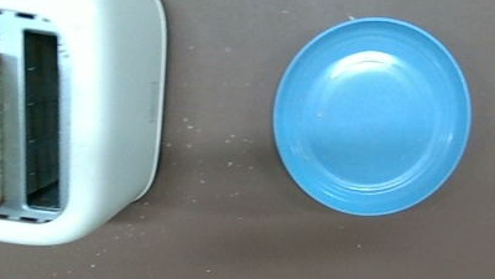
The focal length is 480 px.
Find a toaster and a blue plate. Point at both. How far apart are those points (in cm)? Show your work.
Toaster: at (77, 26), depth ≈ 32.5 cm
Blue plate: at (371, 107), depth ≈ 49.9 cm
Difference across the image ≈ 22.4 cm
Depth difference = 49.9 - 32.5 = 17.4 cm
Straight-line distance = √(difference across the image² + depth difference²) = √(22.4² + 17.4²) = 28.4 cm
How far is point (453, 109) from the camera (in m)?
0.492
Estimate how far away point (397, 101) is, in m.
0.497
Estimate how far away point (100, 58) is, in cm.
33.7
